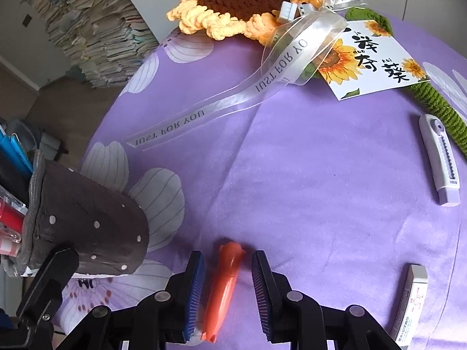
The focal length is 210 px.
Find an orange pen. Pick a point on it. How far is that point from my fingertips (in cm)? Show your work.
Where the fingertips would meet: pixel (229, 260), depth ≈ 12.9 cm
Orange pen: pixel (222, 292), depth ≈ 11.8 cm
Forward = object depth - fingertip depth = 11.8 - 12.9 = -1.1 cm
Right of the fingertips ≈ -0.4 cm
Down from the fingertips ≈ 1.8 cm
Straight-line distance = √(forward² + right² + down²) = √((-1.1)² + (-0.4)² + 1.8²) = 2.1 cm
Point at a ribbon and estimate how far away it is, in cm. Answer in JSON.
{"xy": [229, 102], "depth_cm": 16.4}
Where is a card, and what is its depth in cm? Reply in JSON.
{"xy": [376, 60], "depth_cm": 10.9}
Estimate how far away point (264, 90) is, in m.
0.153
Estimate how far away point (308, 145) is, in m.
0.137
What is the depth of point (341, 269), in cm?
11.1
